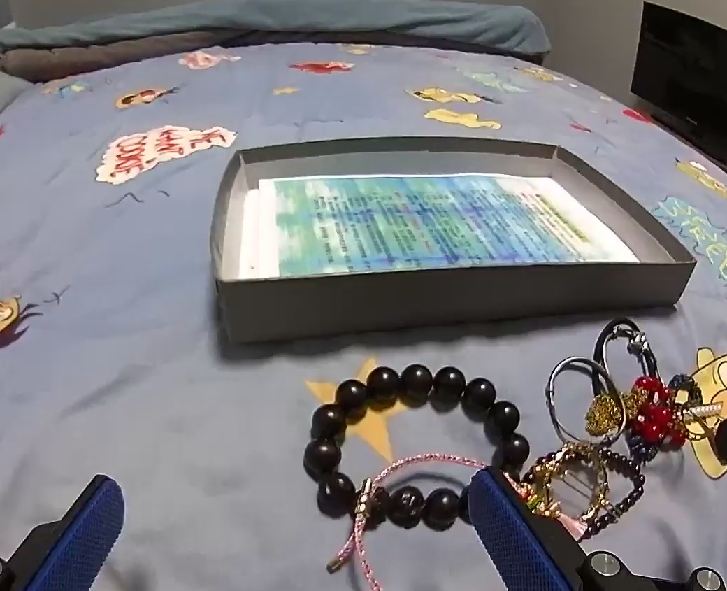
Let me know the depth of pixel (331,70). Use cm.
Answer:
I'd estimate 73.5 cm.
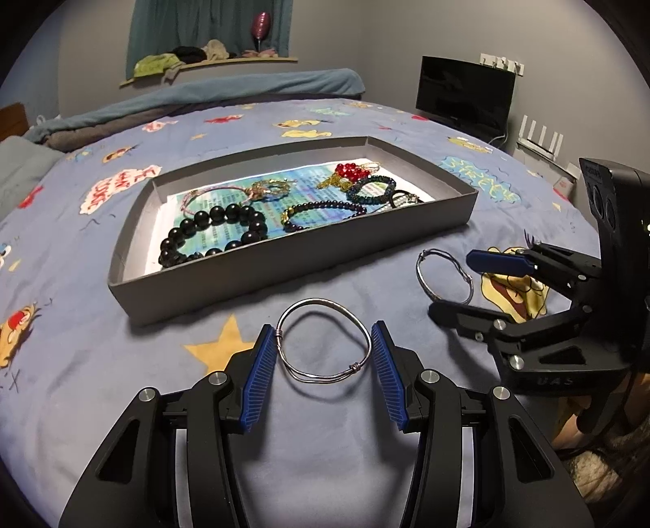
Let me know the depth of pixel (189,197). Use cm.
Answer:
I'd estimate 24.1 cm.
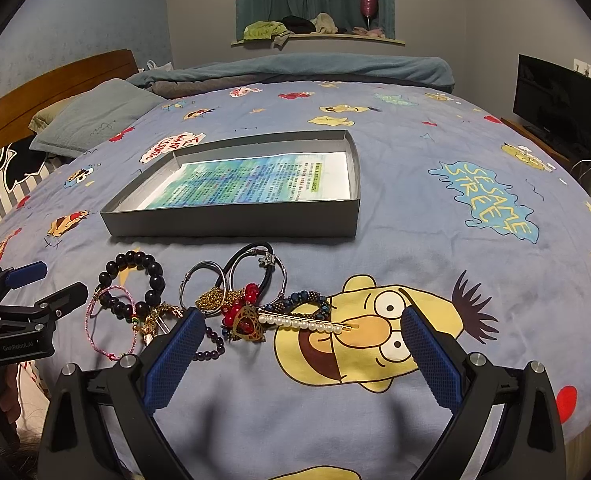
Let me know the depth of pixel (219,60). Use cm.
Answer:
I'd estimate 183.1 cm.
